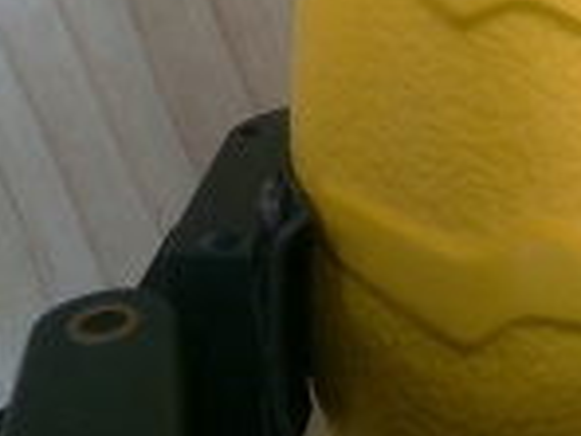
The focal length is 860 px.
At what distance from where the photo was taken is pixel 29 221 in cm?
12.2

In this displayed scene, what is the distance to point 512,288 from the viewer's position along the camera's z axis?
65 millimetres

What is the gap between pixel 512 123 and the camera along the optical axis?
63mm

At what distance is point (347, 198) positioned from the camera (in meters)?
0.071

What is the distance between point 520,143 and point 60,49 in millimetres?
74

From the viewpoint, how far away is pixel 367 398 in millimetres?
75

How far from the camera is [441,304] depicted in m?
0.068

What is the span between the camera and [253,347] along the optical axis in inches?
2.91

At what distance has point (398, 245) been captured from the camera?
0.069m

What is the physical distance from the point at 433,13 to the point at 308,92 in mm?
14

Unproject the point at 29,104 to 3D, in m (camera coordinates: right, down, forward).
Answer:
(-0.034, -0.016, 0.119)

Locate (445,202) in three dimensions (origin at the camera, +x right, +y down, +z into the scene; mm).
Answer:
(12, -1, 66)

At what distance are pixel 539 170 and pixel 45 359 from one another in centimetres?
4.0

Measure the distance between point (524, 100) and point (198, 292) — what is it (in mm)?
31

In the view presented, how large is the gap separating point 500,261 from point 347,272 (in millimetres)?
14

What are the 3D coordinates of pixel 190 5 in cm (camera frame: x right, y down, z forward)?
(-1.3, -2.8, 11.4)

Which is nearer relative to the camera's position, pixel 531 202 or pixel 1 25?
pixel 531 202

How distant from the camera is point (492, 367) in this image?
68 mm

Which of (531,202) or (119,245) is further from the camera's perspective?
(119,245)
